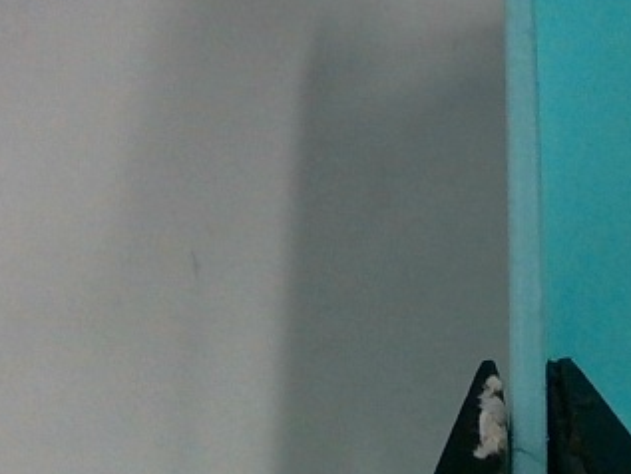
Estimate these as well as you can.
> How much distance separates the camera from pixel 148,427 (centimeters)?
24 centimeters
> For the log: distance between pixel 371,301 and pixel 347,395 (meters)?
0.03 meters
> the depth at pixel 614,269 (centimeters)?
18 centimeters
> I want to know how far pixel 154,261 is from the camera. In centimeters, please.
26 centimeters
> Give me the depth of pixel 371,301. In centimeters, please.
25 centimeters
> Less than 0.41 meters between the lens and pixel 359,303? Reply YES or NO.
YES
